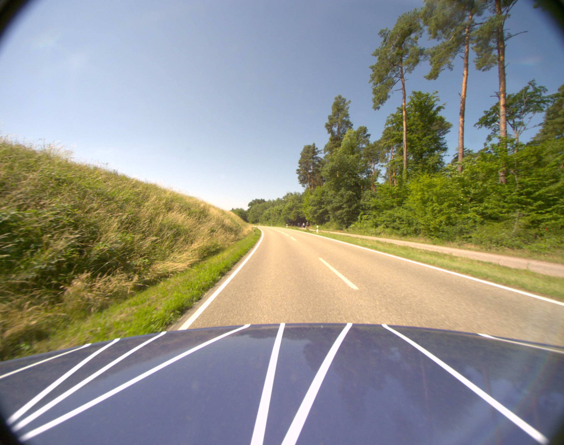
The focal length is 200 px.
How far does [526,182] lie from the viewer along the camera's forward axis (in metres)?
12.7

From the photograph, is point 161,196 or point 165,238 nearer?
point 165,238

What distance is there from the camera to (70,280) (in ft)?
15.5

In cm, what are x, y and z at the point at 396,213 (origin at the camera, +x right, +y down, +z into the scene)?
(1270, -129, 2217)

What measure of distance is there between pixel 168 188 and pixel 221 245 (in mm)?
9322

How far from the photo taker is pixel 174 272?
246 inches

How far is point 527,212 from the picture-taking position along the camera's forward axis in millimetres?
13368

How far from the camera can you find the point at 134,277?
590cm

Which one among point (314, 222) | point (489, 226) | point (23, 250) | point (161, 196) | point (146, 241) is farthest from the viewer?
point (314, 222)

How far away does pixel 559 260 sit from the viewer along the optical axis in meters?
8.92

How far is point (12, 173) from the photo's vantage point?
562cm

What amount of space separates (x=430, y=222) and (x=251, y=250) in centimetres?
1421

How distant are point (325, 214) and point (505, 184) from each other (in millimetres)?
31703

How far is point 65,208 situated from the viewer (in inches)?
238

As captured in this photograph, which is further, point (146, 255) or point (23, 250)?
point (146, 255)

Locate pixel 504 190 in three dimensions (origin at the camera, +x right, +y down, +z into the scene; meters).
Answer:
(15.54, -2.41, 13.89)

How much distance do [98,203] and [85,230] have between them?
2.30 metres

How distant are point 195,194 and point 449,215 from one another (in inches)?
907

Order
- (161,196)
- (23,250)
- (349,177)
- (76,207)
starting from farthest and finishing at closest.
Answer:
(349,177)
(161,196)
(76,207)
(23,250)

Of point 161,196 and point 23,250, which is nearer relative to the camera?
point 23,250

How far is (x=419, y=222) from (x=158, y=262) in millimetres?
19008

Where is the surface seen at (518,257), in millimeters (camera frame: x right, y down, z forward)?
(11838, 1665, 9975)

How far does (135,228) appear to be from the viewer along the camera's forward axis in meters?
8.06
